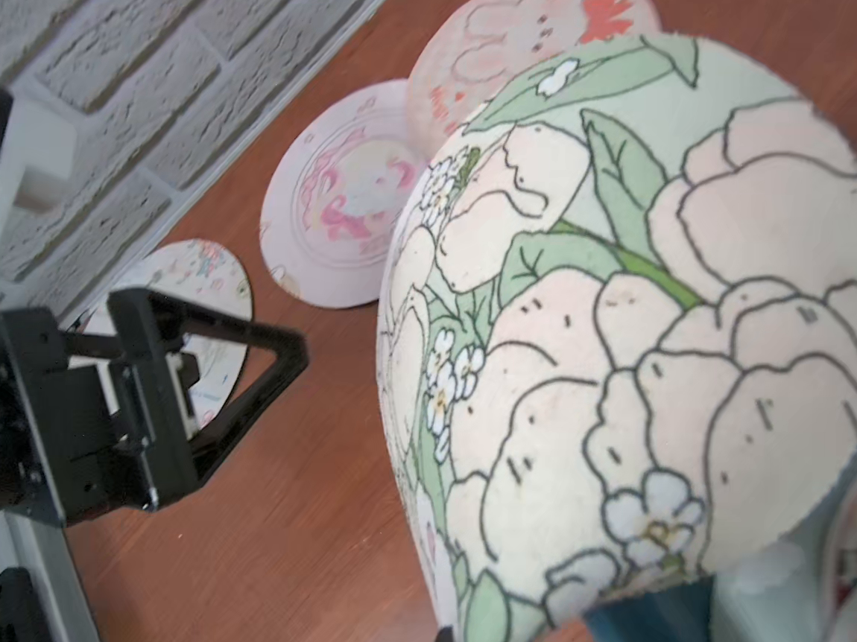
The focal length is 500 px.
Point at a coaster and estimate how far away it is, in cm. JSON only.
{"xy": [340, 185], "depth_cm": 35.1}
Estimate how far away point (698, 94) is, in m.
0.10
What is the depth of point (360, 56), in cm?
38.5
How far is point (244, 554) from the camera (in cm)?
29.3
